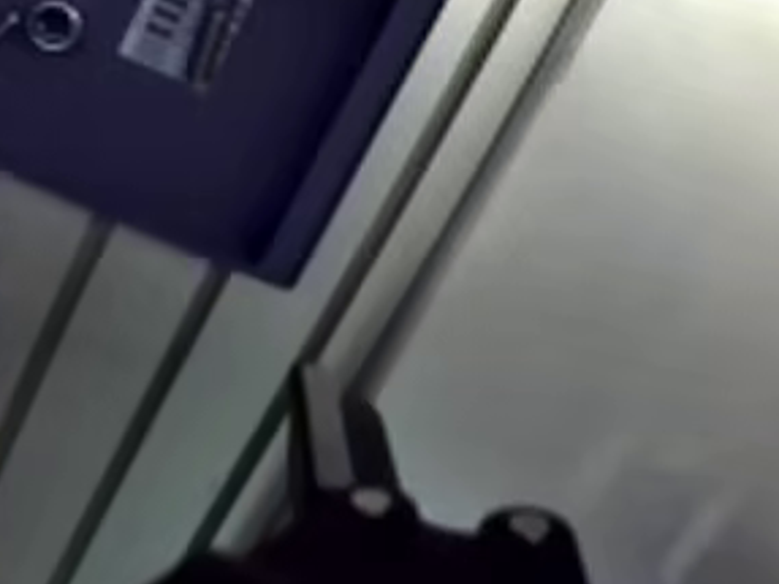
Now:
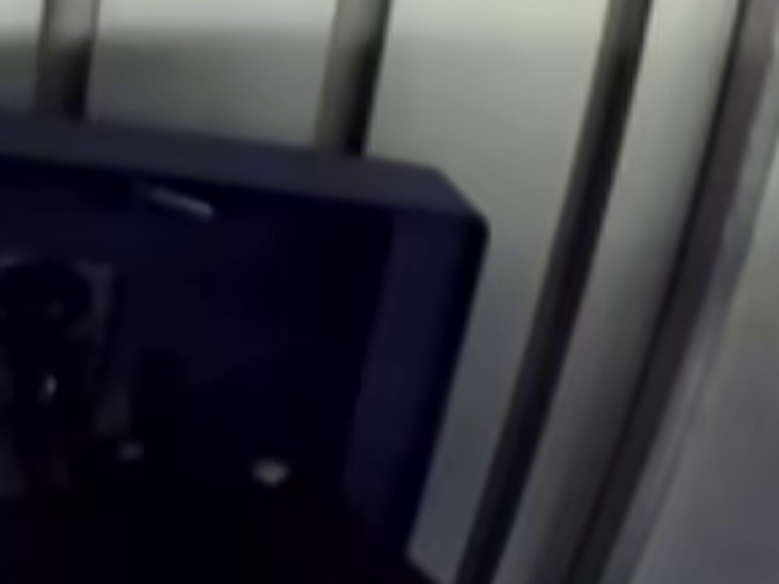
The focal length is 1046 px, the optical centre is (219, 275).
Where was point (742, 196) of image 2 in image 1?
[569, 39]
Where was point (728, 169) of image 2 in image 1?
[566, 27]
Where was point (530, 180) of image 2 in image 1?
out of view
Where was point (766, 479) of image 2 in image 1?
[555, 205]
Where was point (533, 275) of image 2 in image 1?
[455, 47]
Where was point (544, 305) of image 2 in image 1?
[456, 70]
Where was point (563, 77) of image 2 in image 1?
out of view
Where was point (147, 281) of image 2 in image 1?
out of view
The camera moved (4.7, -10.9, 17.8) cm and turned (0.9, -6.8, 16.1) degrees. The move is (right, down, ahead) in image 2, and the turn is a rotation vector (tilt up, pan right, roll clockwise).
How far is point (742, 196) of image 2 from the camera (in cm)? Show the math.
In image 1: (569, 39)
Lens distortion: too large to triangulate
Depth ≈ 18.1 cm
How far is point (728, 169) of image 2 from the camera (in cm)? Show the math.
In image 1: (566, 27)
Lens distortion: too large to triangulate
Depth ≈ 18.5 cm
